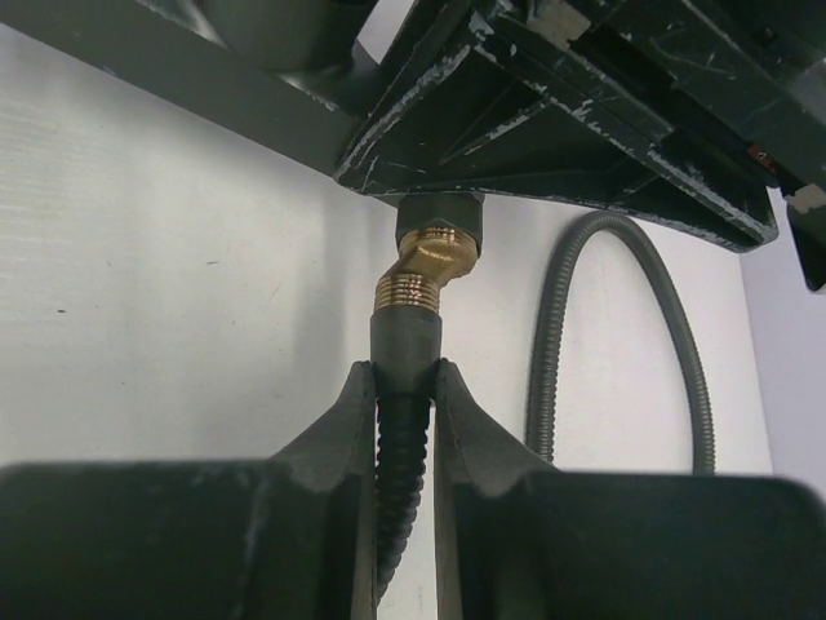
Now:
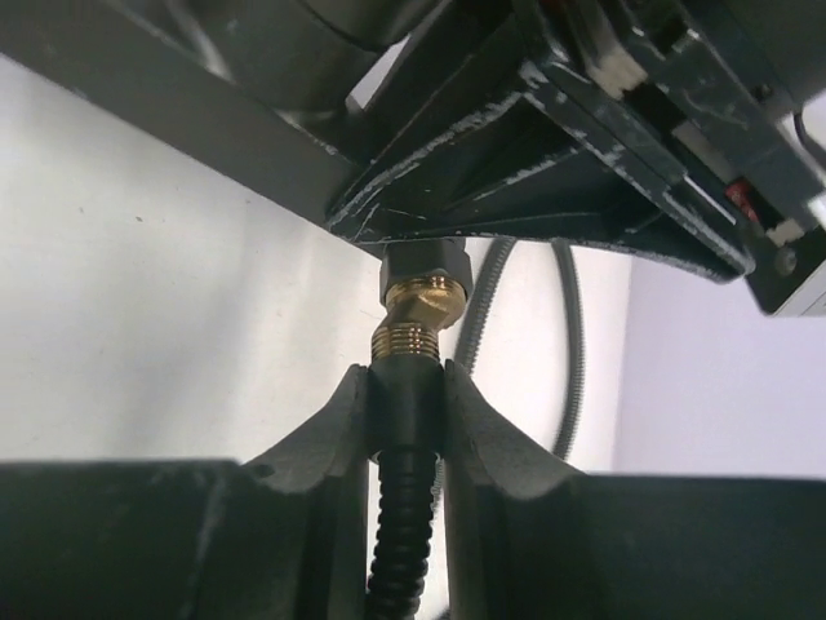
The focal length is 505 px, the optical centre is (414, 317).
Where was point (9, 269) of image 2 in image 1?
out of view
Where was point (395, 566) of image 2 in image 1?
moved
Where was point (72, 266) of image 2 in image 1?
out of view
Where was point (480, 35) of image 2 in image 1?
out of view
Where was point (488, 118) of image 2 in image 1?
moved
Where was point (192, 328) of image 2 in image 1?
[154, 440]
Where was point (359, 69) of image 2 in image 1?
moved
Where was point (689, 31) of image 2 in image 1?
out of view
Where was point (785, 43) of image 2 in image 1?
out of view
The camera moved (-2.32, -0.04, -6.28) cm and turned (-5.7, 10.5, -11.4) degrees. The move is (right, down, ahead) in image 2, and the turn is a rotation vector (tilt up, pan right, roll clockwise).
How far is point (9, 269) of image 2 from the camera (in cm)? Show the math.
Same point in image 1: out of view, so can't triangulate
Depth ≈ 15.8 cm
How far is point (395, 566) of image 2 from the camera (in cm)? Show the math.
Same point in image 1: it moved, so can't triangulate
Depth ≈ 10.8 cm
